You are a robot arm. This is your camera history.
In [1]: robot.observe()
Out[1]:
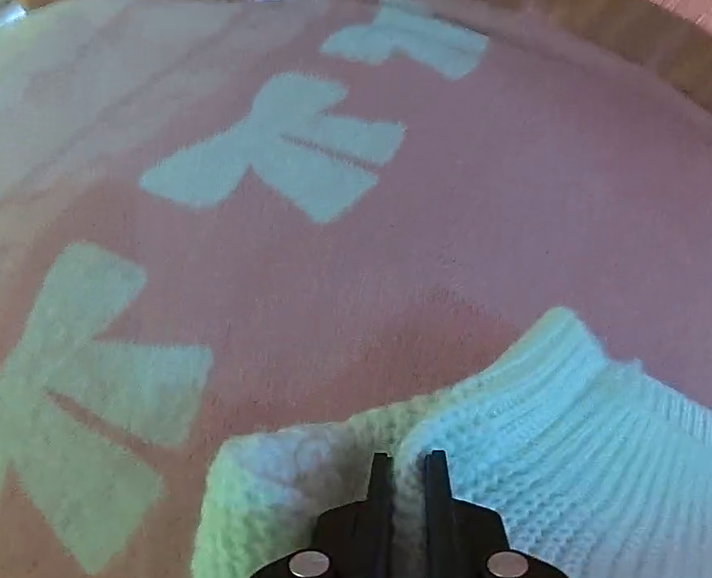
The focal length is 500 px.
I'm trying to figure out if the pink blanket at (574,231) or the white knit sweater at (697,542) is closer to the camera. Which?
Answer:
the white knit sweater
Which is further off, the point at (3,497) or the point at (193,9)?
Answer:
the point at (193,9)
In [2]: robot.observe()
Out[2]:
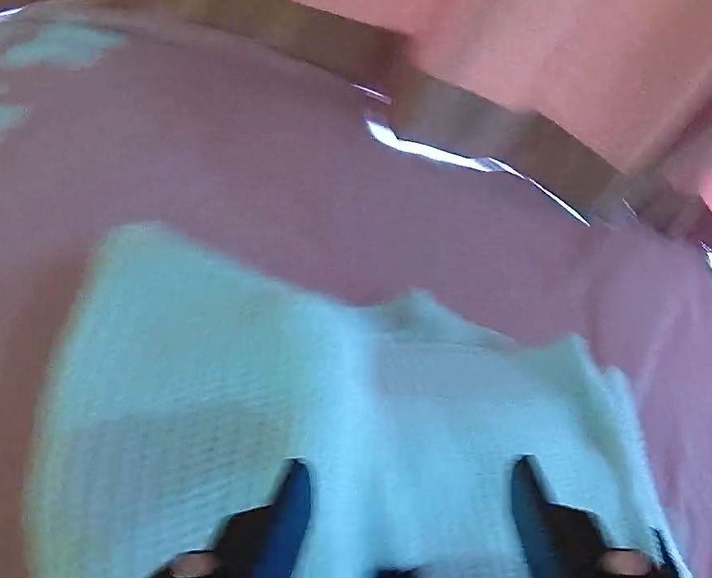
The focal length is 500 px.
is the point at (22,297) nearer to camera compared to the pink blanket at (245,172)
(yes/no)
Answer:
yes
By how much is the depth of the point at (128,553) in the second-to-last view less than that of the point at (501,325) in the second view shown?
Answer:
22.8 centimeters
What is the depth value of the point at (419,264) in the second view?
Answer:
35.0 centimeters
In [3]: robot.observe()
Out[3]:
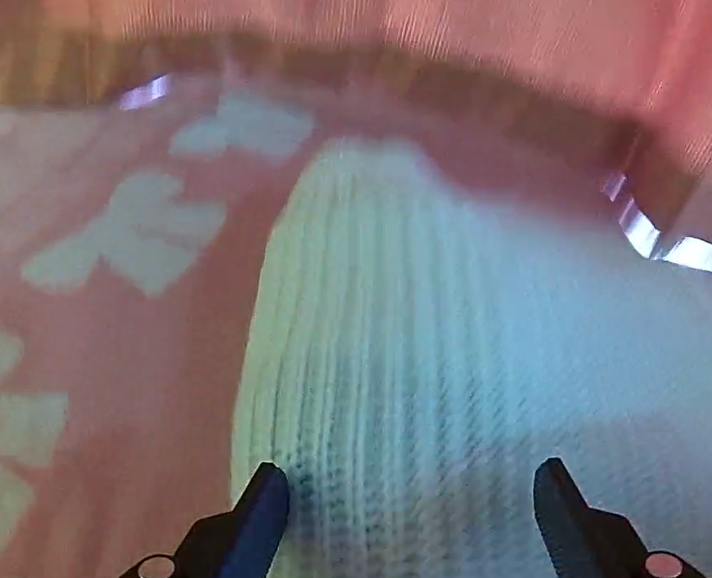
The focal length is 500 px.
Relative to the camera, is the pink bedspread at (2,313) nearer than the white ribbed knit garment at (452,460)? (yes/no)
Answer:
no
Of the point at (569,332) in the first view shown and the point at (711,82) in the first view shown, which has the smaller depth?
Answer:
the point at (569,332) in the first view shown
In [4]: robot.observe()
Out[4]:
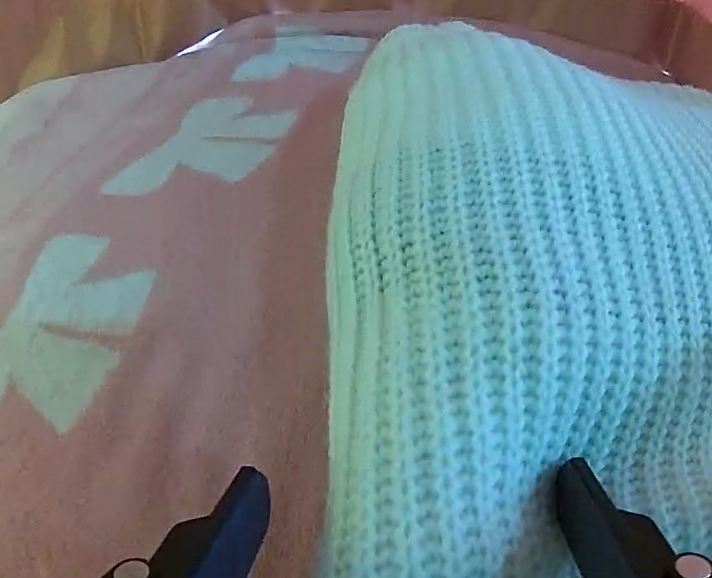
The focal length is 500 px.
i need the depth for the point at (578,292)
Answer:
10.2 centimeters
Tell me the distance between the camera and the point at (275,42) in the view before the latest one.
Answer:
34.3 centimeters
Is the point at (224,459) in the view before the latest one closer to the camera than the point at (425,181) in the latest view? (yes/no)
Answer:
no
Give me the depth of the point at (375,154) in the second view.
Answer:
42.1 centimeters
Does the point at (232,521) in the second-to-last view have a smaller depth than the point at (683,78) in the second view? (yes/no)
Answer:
yes
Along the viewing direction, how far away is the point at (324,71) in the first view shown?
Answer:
25.8 centimeters
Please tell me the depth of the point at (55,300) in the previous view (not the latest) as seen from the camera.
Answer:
21.5 centimeters
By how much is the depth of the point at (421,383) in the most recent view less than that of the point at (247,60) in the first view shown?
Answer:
16.1 centimeters
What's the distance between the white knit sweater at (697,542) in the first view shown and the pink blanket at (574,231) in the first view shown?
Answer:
14.0 centimeters
